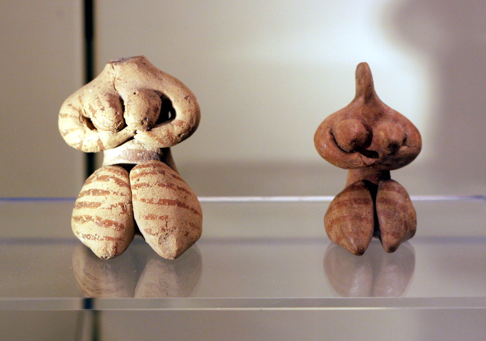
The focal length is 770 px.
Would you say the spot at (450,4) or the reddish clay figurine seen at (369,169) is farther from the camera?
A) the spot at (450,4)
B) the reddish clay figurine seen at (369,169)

A)

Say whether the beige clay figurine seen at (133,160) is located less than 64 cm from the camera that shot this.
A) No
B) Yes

B)

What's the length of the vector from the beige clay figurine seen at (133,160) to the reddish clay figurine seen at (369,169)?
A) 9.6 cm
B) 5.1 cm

A)

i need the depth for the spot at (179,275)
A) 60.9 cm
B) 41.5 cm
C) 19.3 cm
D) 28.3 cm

D)

